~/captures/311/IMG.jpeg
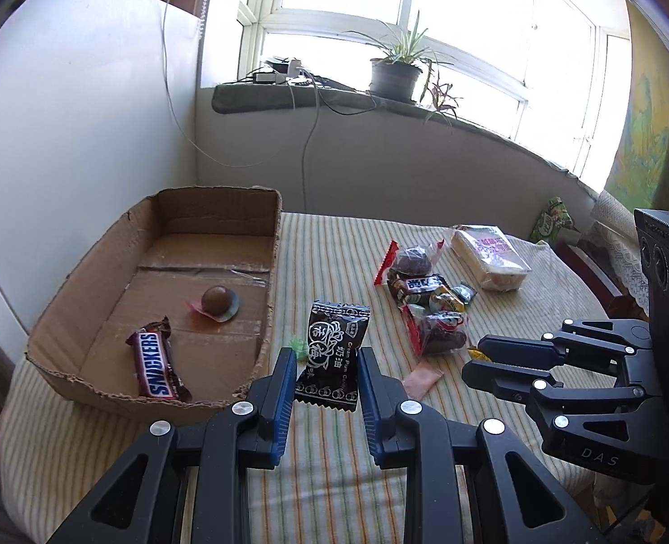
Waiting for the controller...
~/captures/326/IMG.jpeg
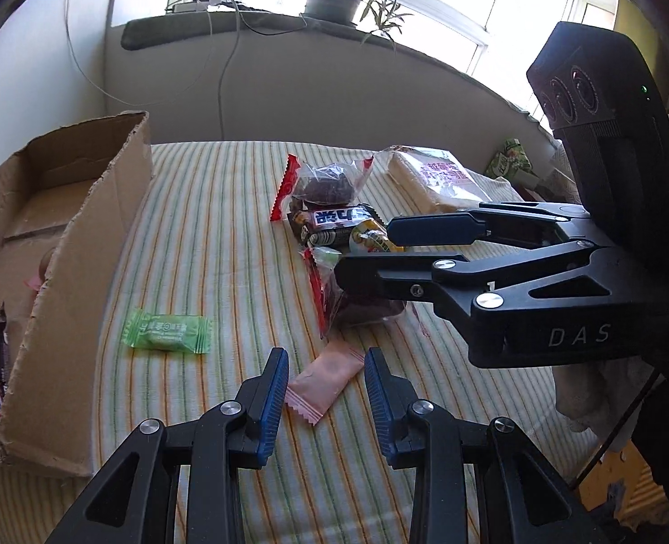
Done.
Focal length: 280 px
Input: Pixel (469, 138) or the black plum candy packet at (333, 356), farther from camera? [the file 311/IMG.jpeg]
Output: Pixel (469, 138) is further.
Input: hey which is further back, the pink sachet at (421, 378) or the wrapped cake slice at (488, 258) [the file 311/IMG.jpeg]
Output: It would be the wrapped cake slice.
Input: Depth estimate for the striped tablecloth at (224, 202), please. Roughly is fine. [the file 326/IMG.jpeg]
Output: 0.21 meters, roughly.
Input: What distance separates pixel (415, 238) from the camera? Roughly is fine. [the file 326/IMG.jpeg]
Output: The camera is 0.16 meters from pixel (415, 238).
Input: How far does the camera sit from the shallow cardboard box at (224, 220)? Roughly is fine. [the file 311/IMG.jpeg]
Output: 0.32 meters or so.
